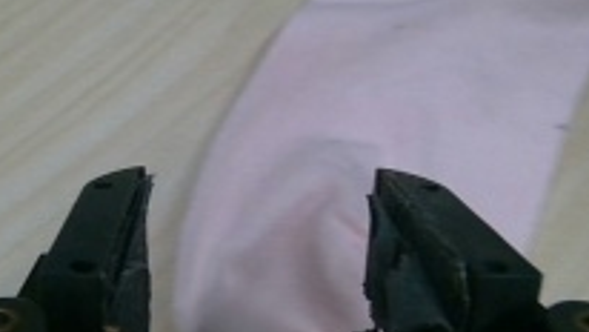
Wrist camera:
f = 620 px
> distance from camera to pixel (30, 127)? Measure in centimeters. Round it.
15 centimeters
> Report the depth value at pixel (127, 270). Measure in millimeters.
80 millimeters
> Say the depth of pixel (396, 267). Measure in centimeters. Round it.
10 centimeters
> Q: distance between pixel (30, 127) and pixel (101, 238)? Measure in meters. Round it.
0.09 meters
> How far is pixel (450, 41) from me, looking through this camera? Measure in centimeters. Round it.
19 centimeters
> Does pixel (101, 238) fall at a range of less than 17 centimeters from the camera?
yes
